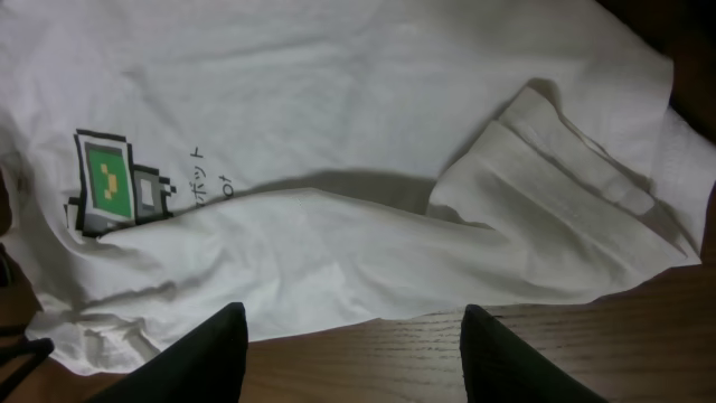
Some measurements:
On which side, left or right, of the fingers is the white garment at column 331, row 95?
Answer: Left.
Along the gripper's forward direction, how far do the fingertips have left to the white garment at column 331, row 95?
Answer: ~16.6 centimeters.
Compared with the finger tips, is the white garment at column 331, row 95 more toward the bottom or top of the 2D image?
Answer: Top.
